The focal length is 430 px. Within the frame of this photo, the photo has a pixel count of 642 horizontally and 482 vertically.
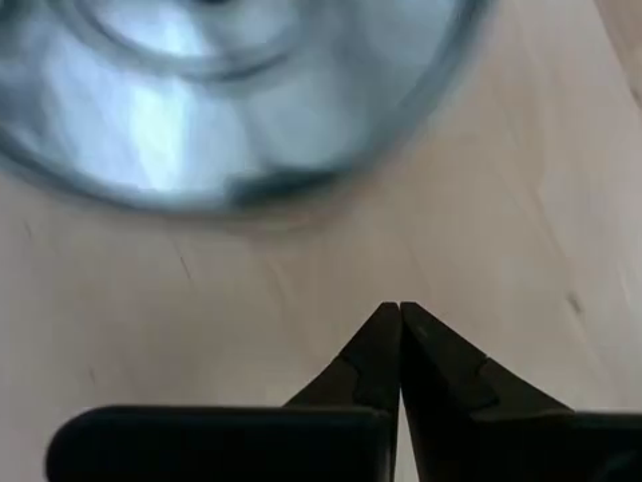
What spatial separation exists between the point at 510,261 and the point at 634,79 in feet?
0.269

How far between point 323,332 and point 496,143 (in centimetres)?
8.7

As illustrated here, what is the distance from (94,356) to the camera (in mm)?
138

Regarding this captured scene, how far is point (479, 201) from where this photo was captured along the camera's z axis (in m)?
0.144

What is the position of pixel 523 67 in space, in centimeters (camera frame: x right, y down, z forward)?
(7.1, -6.1, 14.6)

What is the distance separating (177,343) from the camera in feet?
0.457

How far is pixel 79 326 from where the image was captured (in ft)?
0.454

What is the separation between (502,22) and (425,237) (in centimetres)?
8.0

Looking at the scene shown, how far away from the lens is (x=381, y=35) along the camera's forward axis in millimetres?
144

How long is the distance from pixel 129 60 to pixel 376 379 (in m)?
0.128

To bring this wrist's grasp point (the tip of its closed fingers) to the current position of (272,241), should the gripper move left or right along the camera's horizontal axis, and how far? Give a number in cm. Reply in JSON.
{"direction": "left", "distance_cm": 3.4}

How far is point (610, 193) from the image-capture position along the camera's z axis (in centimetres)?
14.6

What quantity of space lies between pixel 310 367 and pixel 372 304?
2.8 cm

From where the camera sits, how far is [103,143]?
0.140m

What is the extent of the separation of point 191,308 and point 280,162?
5.4 centimetres

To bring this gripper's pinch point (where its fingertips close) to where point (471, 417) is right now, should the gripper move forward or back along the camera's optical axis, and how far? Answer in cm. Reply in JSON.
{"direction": "back", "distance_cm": 5.4}

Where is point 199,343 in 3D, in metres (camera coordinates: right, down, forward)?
(-0.038, 0.032, 0.140)

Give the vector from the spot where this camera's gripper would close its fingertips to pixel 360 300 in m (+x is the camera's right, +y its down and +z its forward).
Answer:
(-0.006, -0.001, 0.034)

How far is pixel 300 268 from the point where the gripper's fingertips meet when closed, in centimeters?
4.3

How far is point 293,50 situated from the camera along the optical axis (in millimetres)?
143

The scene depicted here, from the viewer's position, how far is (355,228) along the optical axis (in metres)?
0.142

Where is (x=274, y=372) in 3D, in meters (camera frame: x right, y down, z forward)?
(-0.015, 0.042, 0.140)
